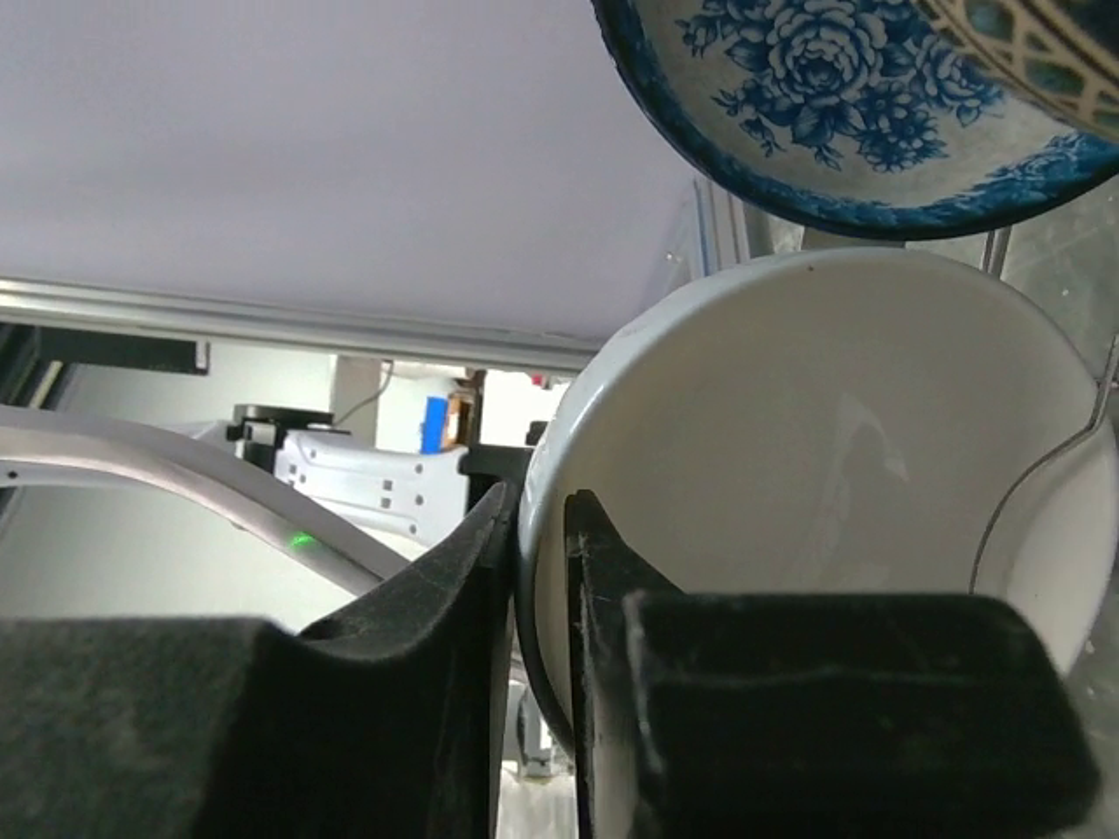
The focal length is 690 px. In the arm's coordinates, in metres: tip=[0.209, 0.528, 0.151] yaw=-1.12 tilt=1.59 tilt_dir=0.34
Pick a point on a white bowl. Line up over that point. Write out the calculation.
White bowl: pixel (817, 420)
Spot straight below the gripper: (926, 533)
Error right in the image ≈ 0.016 m, after correcting for the viewing angle (in raw pixels, the point is left of the landing spot)
Error up in the image ≈ 0.017 m
Image right, in the arm's axes = (cos(yaw), sin(yaw)) = (cos(-1.12), sin(-1.12)) = (0.436, -0.900)
Image up, in the arm's axes = (-sin(yaw), cos(yaw)) = (0.900, 0.436)
Move = error right × image right + error up × image up = 0.016 × (0.436, -0.900) + 0.017 × (0.900, 0.436) = (0.022, -0.007) m
New position = tip + move = (0.209, 0.528) + (0.022, -0.007) = (0.231, 0.521) m
Distance to move = √(0.022² + (-0.007)²) = 0.023 m
Lined up to begin with (within 0.02 m)? 0.023 ≥ 0.02, so no
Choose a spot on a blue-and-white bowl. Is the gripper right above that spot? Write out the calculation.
Blue-and-white bowl: pixel (833, 112)
Spot straight below the gripper: (926, 533)
Error right in the image ≈ 0.065 m, after correcting for the viewing angle (in raw pixels, the point is left of the landing spot)
Error up in the image ≈ 0.072 m
Image right, in the arm's axes = (cos(yaw), sin(yaw)) = (cos(-1.12), sin(-1.12)) = (0.436, -0.900)
Image up, in the arm's axes = (-sin(yaw), cos(yaw)) = (0.900, 0.436)
Move = error right × image right + error up × image up = 0.065 × (0.436, -0.900) + 0.072 × (0.900, 0.436) = (0.093, -0.027) m
New position = tip + move = (0.209, 0.528) + (0.093, -0.027) = (0.302, 0.501) m
Distance to move = √(0.093² + (-0.027)²) = 0.097 m
Lined up (within 0.02 m)? 0.097 ≥ 0.02, so no
